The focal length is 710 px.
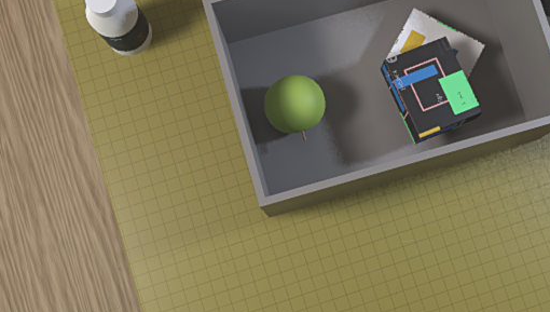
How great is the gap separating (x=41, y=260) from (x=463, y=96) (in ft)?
3.639

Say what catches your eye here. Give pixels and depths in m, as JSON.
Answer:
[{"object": "bottle", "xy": [118, 18], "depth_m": 0.699}, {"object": "box", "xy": [430, 90], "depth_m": 0.689}]

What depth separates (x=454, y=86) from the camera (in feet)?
2.265

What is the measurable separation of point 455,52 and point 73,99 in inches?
41.48

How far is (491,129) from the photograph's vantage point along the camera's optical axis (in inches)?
29.12

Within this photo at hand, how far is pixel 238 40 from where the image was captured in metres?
0.771

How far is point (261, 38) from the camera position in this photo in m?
0.771

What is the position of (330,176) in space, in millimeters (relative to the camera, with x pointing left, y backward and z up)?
(-59, -742, -22)

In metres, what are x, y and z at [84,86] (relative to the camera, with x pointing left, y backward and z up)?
(0.204, -0.777, 0.074)

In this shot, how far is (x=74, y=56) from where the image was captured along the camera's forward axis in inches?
30.84

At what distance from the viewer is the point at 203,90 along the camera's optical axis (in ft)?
2.522

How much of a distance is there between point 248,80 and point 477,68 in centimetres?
24.7

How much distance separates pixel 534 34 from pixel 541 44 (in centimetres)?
1.6

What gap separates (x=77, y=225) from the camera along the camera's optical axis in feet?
5.019

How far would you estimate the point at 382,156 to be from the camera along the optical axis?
0.742m
